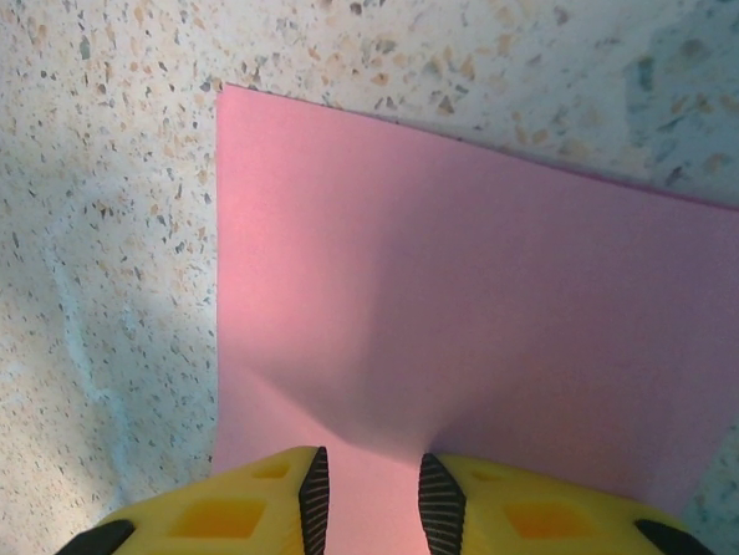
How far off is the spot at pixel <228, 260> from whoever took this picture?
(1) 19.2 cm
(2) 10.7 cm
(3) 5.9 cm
(2)
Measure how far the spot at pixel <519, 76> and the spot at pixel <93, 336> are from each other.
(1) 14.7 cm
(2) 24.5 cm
(1)
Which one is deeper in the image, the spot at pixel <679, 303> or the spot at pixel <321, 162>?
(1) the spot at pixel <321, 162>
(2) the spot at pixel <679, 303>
(1)
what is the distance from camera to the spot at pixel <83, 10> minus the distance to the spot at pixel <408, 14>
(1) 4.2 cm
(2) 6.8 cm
(1)
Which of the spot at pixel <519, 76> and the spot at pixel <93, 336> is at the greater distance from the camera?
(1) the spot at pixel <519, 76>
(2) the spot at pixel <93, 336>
(2)
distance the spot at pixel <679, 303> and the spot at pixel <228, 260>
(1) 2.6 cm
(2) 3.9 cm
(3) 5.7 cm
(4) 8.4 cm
(4)
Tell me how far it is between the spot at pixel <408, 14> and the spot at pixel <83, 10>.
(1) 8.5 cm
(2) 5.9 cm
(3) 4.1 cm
(1)
